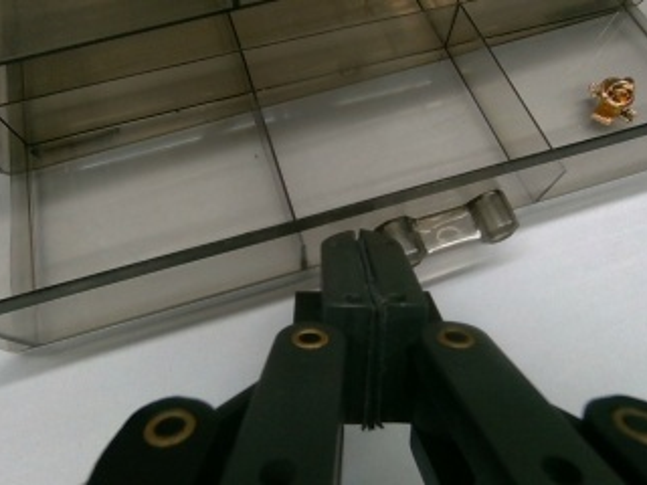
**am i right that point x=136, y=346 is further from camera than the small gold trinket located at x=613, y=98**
no

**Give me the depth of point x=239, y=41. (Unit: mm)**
approx. 129 millimeters

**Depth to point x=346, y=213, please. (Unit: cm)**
approx. 8.8 centimeters

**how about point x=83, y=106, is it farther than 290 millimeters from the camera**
no

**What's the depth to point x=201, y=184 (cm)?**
approx. 13.6 centimeters

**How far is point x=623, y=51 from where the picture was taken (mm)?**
approx. 164 millimeters

